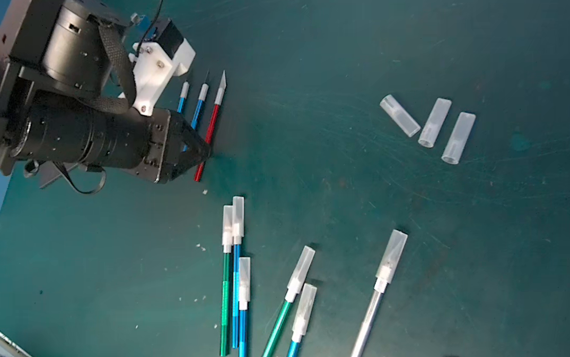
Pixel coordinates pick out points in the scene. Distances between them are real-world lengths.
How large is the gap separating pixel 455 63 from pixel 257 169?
20.7cm

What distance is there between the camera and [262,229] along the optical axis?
1.216 feet

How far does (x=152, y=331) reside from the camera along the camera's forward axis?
0.40 meters

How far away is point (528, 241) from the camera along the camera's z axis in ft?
0.90

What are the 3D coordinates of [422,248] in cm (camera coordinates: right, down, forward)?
(11.0, 5.3, 30.2)

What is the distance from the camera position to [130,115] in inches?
12.27

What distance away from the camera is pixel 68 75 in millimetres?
246

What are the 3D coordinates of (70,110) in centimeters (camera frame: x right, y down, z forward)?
(-16.8, -4.9, 26.4)

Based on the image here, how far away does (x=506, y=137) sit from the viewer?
29.8 cm

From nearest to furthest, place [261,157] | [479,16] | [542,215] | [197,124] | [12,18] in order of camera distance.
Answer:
[12,18] → [542,215] → [479,16] → [261,157] → [197,124]

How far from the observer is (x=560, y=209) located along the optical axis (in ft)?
0.89

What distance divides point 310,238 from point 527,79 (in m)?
0.21

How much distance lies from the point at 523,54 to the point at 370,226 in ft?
0.58

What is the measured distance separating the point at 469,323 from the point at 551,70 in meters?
0.19

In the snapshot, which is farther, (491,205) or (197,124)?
(197,124)

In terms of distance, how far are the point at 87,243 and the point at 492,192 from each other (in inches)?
19.47

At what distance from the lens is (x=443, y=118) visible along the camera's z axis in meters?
0.32

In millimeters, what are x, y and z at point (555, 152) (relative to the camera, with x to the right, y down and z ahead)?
(196, -18, 282)

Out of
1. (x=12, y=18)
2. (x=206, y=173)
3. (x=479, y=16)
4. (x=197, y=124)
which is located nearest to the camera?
(x=12, y=18)

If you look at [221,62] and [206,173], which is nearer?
[206,173]

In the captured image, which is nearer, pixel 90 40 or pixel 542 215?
pixel 90 40

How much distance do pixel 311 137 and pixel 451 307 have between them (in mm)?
187

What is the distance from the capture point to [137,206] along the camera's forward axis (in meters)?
0.46
